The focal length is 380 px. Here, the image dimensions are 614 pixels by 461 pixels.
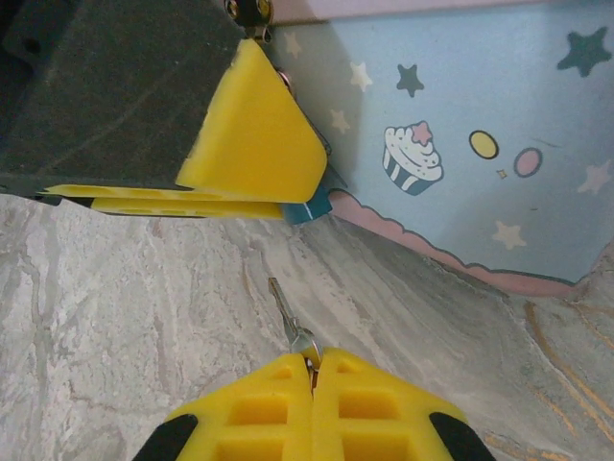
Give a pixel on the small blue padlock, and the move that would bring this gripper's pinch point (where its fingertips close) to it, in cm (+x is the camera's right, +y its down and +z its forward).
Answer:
(312, 209), offset (0.0, -4.1, 0.1)

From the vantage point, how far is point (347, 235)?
0.192 m

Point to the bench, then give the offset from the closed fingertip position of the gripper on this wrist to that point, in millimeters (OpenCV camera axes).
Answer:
(115,317), offset (-120, 18, 135)

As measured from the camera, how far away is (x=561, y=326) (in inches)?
5.29

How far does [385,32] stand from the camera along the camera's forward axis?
0.246 ft

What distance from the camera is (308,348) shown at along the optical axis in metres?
0.091

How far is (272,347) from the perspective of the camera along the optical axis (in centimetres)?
17.5

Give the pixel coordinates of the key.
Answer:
(281,305)

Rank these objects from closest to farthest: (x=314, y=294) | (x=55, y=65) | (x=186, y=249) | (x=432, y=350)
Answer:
1. (x=55, y=65)
2. (x=432, y=350)
3. (x=314, y=294)
4. (x=186, y=249)

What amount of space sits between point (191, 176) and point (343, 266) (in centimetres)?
12.6

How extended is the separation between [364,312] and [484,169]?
104 mm

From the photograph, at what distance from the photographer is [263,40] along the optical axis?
0.309 ft

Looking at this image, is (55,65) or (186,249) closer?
(55,65)

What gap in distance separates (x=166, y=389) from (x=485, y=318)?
6.03 inches

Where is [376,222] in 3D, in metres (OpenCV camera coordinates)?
(0.019, -0.002, 0.103)

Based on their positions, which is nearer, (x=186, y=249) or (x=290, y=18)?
(x=290, y=18)

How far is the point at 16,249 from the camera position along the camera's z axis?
1.057ft

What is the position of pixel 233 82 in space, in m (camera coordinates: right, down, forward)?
(-0.014, -0.027, 0.069)

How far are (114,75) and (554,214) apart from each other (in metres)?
0.083

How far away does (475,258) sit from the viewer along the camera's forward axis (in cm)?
8.8
